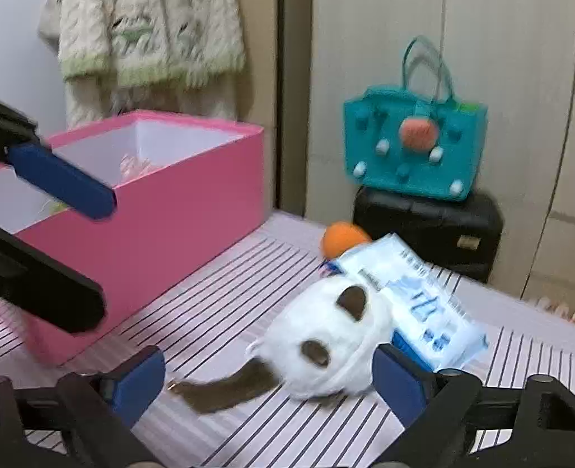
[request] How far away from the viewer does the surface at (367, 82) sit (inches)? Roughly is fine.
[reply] 41in
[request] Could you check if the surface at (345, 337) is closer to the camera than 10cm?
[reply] nope
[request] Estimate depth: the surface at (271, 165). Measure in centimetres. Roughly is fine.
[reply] 141cm
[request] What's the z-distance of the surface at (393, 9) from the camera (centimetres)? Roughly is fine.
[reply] 92cm
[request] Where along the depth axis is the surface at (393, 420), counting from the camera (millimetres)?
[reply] 237mm
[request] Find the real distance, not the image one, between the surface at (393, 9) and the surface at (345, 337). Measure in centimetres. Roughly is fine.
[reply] 96cm
